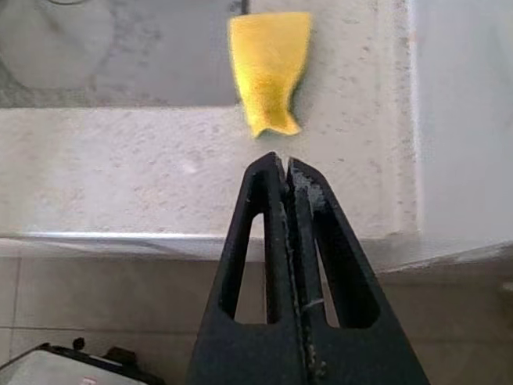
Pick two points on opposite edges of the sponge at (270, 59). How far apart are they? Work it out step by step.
Physical span: about 9.4 cm
Edge pixels: (270, 12), (270, 131)
Apparent span = 131 - 12 = 119 px
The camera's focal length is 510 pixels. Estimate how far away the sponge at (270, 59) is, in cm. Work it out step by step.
Depth = focal length * physical span / apparent span = 510 * 9.4 / 119 = 40.3 cm
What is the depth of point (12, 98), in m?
0.65
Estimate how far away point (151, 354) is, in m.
1.37
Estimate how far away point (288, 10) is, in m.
0.40
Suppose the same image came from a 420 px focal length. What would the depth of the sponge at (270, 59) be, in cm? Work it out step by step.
Depth = focal length * physical span / apparent span = 420 * 9.4 / 119 = 33.2 cm
